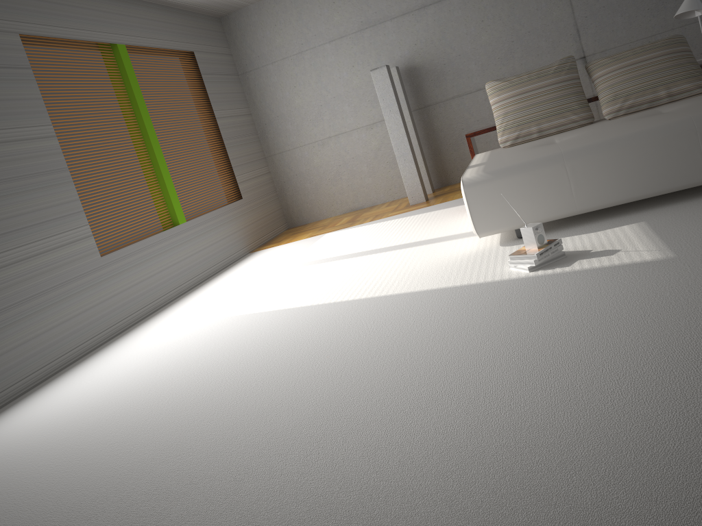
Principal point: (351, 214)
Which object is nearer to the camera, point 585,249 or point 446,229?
point 585,249

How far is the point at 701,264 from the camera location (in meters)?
2.72

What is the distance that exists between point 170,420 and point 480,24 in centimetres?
635

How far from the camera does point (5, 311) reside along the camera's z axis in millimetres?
4163

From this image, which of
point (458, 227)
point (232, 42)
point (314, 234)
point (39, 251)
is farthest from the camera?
point (232, 42)

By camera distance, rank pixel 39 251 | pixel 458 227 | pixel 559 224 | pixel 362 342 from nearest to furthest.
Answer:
pixel 362 342, pixel 559 224, pixel 39 251, pixel 458 227

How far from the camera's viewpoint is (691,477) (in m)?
1.44

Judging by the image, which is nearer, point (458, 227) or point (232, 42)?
point (458, 227)

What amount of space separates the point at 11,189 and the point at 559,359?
4023mm

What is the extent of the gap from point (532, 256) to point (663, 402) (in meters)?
1.62

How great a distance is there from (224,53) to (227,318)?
16.2 feet

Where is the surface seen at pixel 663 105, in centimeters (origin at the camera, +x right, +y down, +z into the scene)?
(245, -86, 475)

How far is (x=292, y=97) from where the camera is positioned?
27.8ft

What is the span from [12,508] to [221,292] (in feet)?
10.6

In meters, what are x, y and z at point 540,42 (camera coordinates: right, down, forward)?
(2.34, -2.12, 7.49)

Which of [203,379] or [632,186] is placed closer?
[203,379]

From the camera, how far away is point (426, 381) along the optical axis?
2.41 meters

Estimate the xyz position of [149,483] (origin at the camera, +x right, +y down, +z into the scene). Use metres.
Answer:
(-0.75, 1.01, 2.27)

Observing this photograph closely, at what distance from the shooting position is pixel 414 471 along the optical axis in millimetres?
1819

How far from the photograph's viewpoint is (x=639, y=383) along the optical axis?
75.4 inches

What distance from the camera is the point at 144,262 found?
18.6ft

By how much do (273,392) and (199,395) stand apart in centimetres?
49

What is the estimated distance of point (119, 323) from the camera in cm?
516
